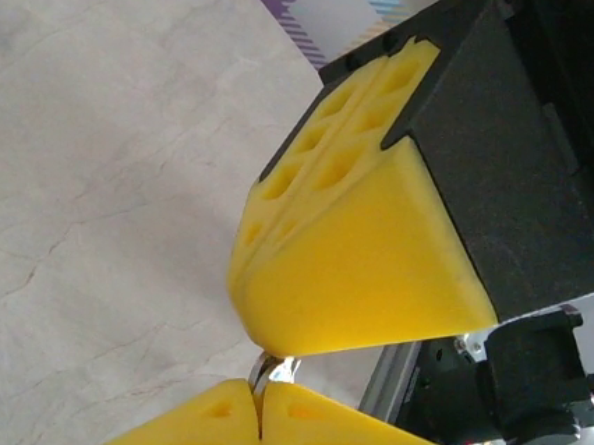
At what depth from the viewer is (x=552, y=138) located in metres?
0.102

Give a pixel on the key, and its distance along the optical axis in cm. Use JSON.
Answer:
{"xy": [275, 367], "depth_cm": 9.6}

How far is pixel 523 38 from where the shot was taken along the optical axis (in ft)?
0.368

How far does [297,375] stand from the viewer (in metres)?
0.414

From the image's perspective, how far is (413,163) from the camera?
84 millimetres

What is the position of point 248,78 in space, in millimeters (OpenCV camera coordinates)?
(-49, -145, 548)

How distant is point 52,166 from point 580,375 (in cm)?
38.6

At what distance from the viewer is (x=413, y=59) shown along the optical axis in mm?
106

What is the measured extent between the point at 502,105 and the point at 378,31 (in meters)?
0.624

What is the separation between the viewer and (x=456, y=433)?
1.502 ft

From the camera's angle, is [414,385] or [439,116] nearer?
[439,116]

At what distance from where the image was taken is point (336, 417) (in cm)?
7.8

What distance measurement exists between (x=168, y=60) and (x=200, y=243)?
17.7cm

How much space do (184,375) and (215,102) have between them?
0.828 ft

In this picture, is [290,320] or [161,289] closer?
[290,320]

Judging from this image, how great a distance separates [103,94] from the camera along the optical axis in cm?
40.1

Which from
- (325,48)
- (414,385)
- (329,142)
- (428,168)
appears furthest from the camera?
(325,48)

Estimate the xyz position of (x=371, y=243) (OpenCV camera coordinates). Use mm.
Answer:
(12, 3, 87)
